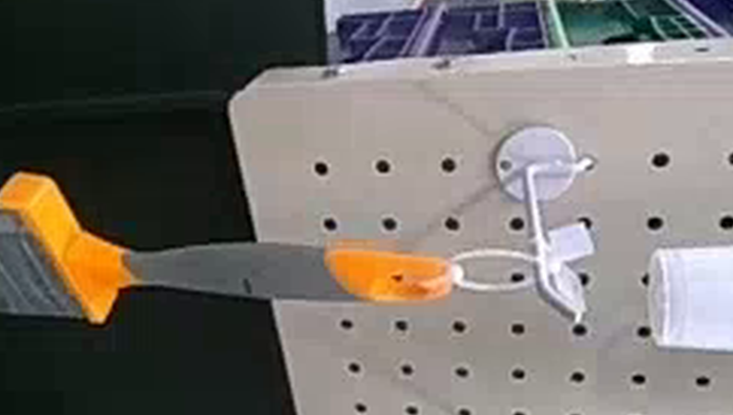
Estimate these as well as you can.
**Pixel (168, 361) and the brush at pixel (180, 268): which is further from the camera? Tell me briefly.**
Pixel (168, 361), it's more distant.

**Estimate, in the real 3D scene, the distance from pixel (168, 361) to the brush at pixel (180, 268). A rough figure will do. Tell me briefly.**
Just about 19 cm.

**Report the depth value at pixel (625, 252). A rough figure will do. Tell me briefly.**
The camera is 29 cm from pixel (625, 252).

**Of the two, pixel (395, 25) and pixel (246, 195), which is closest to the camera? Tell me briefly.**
Pixel (246, 195) sits closer.

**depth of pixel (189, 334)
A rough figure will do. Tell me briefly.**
Around 39 cm.

